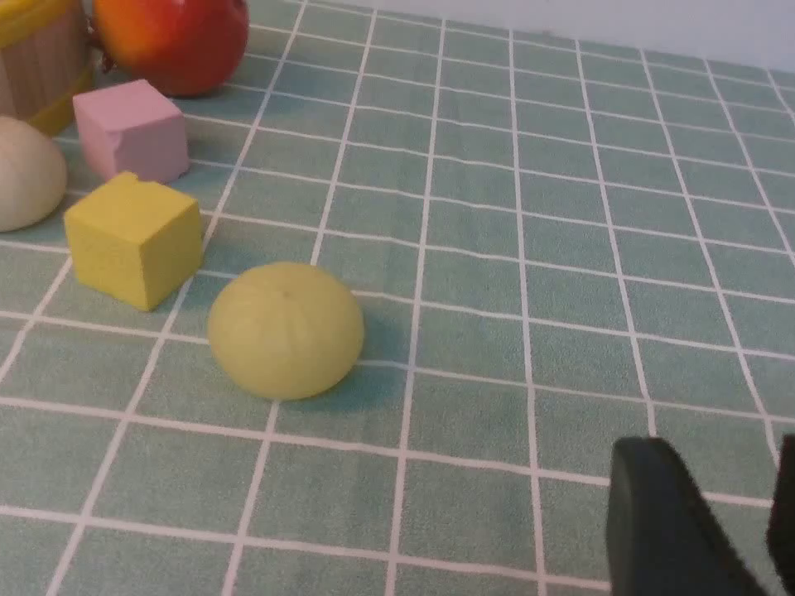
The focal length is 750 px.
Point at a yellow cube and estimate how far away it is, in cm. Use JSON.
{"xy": [133, 236], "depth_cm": 27.8}
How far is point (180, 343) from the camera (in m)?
0.290
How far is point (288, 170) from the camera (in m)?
0.383
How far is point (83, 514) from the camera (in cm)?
23.4
